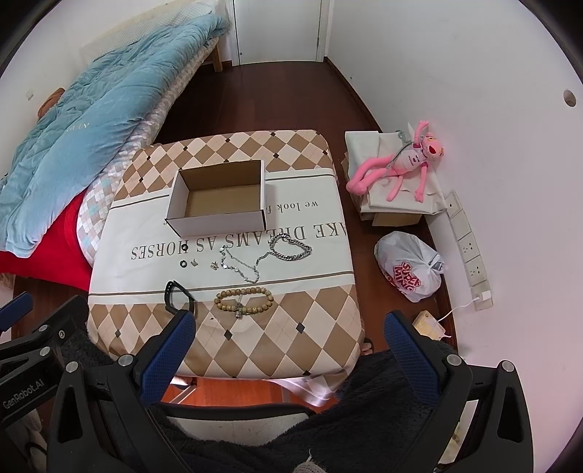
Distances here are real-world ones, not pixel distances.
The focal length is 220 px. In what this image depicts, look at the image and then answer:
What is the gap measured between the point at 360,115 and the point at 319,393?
63.14 inches

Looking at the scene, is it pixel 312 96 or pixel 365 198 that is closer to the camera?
pixel 365 198

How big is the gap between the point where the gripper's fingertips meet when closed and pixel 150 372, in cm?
8.6

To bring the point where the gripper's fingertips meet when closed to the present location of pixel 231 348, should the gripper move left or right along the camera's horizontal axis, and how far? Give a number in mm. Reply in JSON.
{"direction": "left", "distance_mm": 97}

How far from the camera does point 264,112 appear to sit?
1.29 metres

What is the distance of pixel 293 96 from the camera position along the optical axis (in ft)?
4.56

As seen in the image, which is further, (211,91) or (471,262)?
(211,91)

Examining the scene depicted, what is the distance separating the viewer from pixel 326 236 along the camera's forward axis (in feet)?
1.39

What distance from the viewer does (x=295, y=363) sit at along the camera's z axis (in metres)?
0.33

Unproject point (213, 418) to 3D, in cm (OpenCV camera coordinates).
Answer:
(-13.9, 31.1, 30.3)

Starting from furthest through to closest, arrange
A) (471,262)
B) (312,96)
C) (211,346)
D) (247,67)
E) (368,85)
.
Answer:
(247,67) > (312,96) > (368,85) > (471,262) > (211,346)

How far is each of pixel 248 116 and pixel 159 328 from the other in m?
1.37

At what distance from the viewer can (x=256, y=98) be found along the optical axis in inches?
54.19

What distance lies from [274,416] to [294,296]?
0.744 ft

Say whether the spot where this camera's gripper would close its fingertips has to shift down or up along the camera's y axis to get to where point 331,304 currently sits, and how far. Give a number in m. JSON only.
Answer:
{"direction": "down", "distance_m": 0.061}

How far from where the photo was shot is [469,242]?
0.60m

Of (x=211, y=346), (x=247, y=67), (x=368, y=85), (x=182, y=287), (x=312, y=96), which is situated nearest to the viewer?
(x=211, y=346)

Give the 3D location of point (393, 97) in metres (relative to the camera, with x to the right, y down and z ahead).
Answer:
(0.544, -0.788, 0.895)

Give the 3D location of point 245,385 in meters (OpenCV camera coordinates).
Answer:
(-0.159, 0.489, 0.680)

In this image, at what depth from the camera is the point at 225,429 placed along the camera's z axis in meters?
0.29

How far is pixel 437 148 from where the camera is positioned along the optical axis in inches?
25.07

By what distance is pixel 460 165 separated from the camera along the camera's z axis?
58.8cm

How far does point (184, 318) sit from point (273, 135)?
1.805 feet

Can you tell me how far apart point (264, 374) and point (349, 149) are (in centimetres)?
89.4

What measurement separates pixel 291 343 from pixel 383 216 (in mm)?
644

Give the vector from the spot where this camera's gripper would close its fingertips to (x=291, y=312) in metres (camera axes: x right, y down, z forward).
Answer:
(0.002, 0.072, 0.236)

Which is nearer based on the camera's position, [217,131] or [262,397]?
[262,397]
